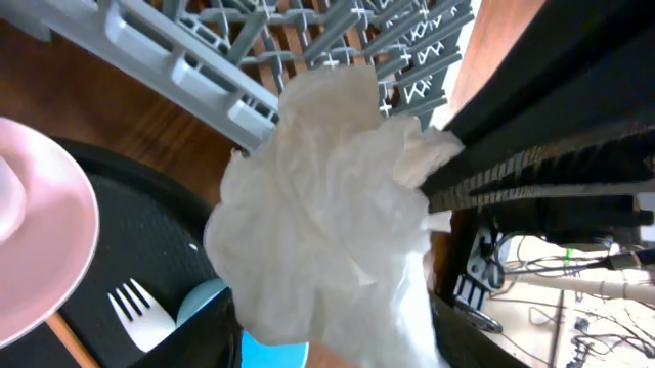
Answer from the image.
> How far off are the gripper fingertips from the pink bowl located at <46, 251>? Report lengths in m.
0.199 metres
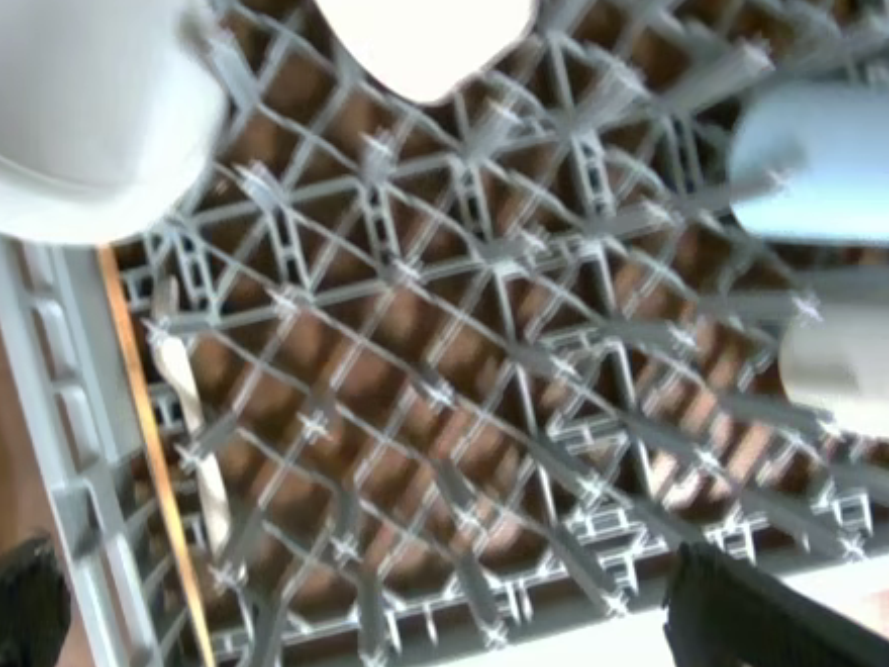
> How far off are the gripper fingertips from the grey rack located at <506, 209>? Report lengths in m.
0.283 metres
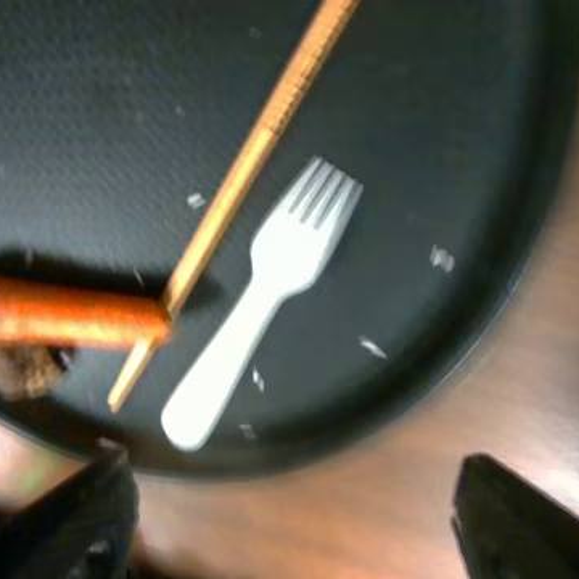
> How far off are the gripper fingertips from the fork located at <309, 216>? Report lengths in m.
0.132 metres
